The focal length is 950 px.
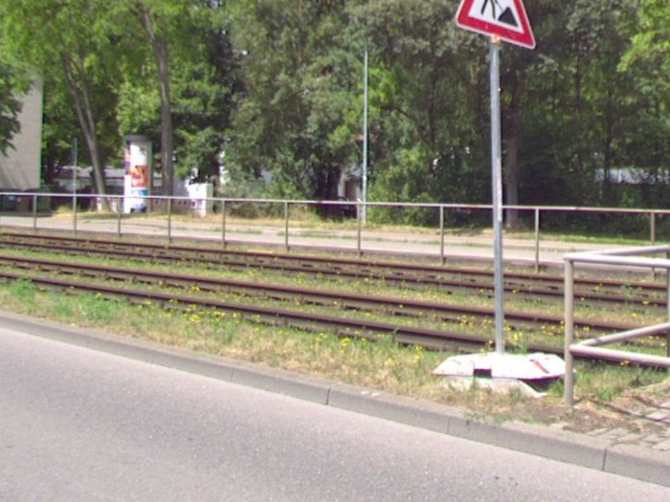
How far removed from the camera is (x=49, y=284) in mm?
13595

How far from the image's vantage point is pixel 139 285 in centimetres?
1439

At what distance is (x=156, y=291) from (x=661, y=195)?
71.3 ft

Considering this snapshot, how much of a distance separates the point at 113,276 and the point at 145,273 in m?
0.73

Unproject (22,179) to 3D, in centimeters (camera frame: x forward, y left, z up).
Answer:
(6164, 1892, 444)

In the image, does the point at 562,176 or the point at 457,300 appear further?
the point at 562,176

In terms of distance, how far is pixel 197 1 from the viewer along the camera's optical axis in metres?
47.8

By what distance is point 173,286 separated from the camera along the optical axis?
1411cm

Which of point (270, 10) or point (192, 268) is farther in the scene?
point (270, 10)

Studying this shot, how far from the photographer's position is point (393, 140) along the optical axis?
1236 inches

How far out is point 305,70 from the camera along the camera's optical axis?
119ft

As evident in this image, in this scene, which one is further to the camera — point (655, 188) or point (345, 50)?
point (345, 50)

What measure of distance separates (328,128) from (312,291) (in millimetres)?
23962

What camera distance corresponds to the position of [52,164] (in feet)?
241

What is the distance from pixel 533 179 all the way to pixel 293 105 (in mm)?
10356

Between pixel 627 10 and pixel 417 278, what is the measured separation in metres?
12.6

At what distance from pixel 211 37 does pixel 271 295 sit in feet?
125

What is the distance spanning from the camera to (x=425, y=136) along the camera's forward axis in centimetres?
2950

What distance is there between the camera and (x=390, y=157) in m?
34.6

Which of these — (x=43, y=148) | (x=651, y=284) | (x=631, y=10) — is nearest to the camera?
(x=651, y=284)

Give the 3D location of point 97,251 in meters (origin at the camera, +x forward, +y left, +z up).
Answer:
(21.54, 5.02, 0.06)

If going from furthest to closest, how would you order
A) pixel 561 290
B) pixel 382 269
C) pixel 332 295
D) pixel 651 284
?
pixel 382 269
pixel 561 290
pixel 651 284
pixel 332 295

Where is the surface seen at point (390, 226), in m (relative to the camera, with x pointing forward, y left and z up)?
(30.21, -1.82, 0.76)
